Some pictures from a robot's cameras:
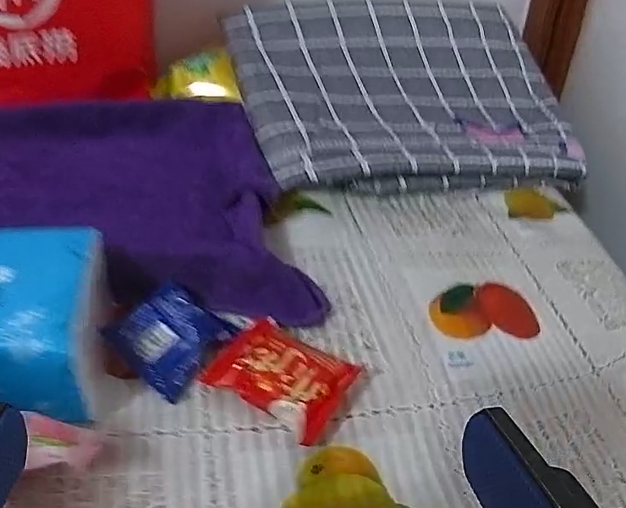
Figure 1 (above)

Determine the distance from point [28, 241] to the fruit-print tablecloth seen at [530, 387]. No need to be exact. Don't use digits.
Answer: Two hundred ninety-five millimetres
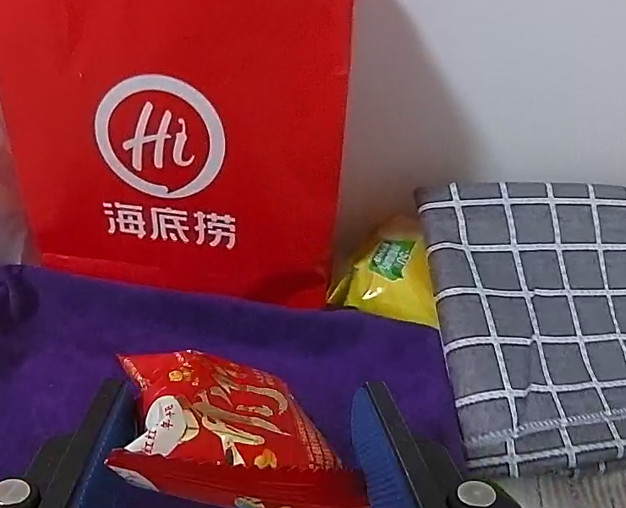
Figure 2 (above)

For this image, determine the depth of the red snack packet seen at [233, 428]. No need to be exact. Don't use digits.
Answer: One hundred millimetres
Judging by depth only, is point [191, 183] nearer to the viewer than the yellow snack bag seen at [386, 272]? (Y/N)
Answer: Y
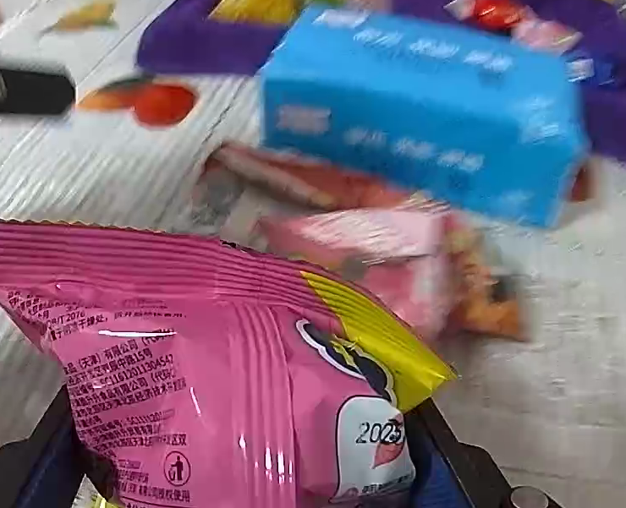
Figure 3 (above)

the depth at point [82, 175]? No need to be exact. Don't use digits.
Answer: Two hundred seventy-one millimetres
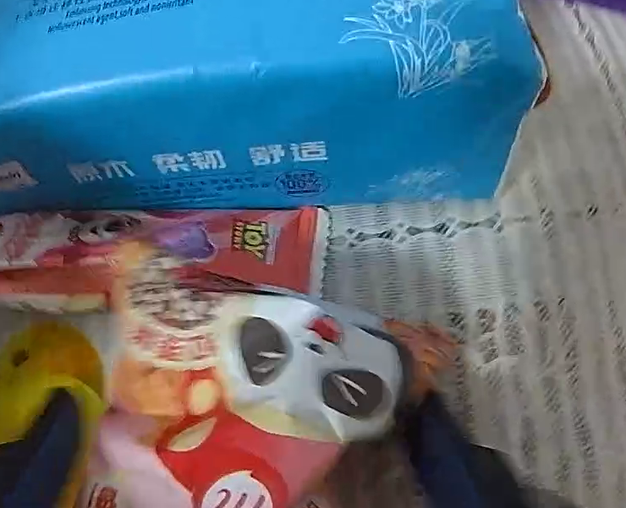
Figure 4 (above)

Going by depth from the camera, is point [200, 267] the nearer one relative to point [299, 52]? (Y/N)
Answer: N
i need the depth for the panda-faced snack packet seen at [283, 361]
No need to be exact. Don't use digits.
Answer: Eighty-nine millimetres
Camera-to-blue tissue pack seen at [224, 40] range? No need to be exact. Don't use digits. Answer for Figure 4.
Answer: Ninety-three millimetres
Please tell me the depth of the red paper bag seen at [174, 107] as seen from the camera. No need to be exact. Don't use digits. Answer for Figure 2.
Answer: Two hundred eighty-nine millimetres
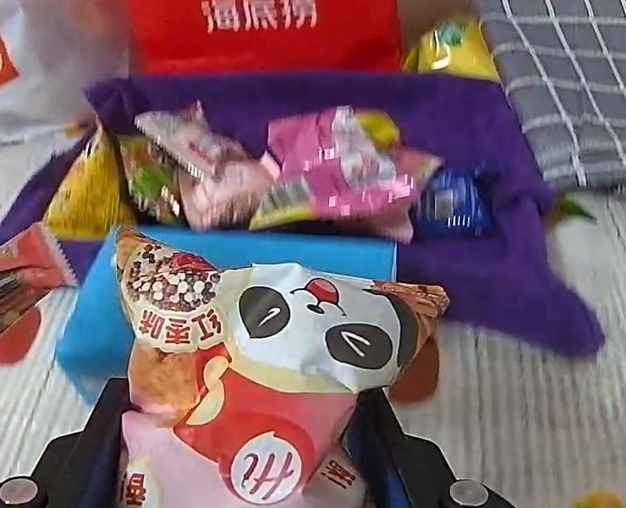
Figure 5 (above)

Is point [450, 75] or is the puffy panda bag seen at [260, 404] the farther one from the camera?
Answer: Point [450, 75]
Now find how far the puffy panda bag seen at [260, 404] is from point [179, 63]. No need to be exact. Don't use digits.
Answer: Four hundred fifteen millimetres
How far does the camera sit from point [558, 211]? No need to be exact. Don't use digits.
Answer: Three hundred thirty-seven millimetres
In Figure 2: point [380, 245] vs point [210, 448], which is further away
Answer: Point [380, 245]
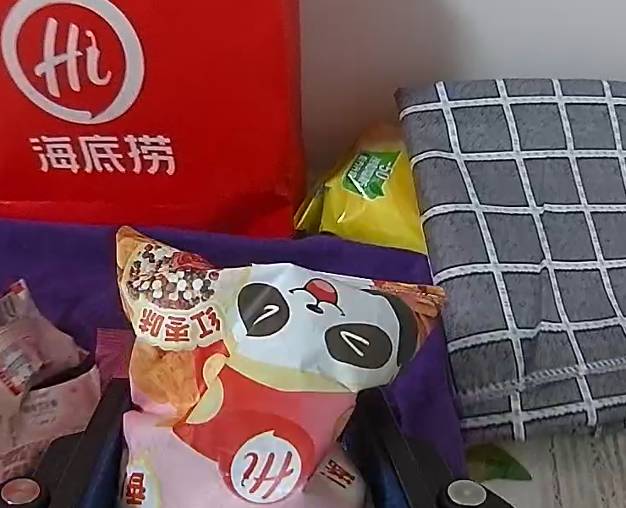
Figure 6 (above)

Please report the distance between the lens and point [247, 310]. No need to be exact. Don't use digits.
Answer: Ninety-six millimetres
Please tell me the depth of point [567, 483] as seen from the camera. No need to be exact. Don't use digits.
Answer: Two hundred thirty-eight millimetres
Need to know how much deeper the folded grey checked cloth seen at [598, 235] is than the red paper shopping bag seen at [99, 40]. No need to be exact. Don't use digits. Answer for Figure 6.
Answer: Seventy millimetres
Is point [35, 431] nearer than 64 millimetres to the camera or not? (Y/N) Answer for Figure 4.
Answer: N
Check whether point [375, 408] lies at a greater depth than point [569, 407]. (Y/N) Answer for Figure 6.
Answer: N
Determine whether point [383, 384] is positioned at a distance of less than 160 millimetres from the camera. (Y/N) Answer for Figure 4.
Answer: Y
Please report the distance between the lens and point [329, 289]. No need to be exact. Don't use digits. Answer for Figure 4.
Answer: One hundred thirty-five millimetres
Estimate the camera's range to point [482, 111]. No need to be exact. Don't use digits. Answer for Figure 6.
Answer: Three hundred twenty-five millimetres
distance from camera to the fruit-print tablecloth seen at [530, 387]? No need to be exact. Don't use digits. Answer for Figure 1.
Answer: Two hundred eighty-eight millimetres
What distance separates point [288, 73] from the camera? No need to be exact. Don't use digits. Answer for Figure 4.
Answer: Ninety-two millimetres
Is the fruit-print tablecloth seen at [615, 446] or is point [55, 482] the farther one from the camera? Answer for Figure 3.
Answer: The fruit-print tablecloth seen at [615, 446]
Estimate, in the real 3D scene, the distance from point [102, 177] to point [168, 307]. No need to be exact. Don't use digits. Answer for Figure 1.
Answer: One hundred seventy-four millimetres
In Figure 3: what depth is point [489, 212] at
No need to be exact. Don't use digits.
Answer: Two hundred fifty millimetres
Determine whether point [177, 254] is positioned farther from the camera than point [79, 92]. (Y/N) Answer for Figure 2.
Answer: Y
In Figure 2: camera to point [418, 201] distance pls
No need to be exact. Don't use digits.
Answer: Four hundred eleven millimetres
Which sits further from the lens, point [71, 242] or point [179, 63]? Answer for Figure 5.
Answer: Point [179, 63]
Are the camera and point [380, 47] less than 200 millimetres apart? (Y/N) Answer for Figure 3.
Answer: N
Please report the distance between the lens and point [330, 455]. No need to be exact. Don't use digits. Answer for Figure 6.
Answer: Ninety-four millimetres
